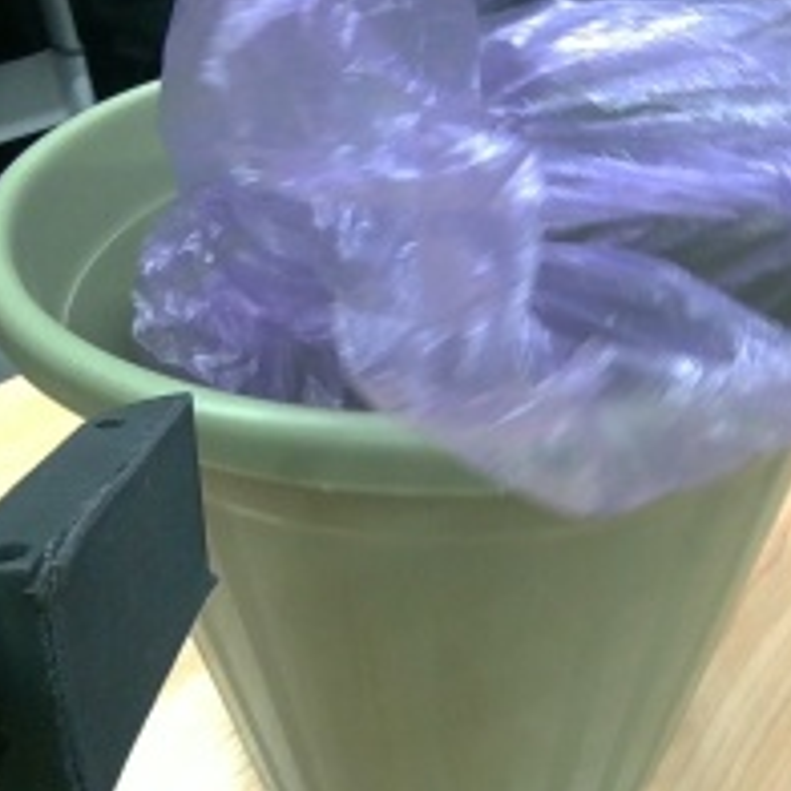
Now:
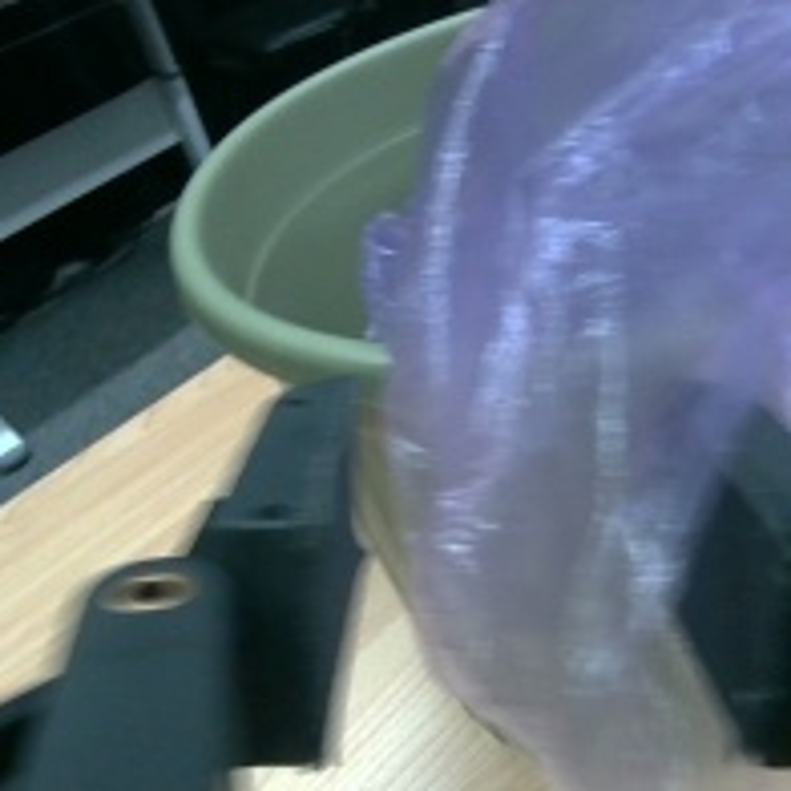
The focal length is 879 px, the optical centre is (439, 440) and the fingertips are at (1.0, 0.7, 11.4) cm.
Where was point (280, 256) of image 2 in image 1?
[99, 271]
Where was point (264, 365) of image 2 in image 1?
[49, 389]
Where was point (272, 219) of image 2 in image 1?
[100, 230]
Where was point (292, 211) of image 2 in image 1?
[123, 225]
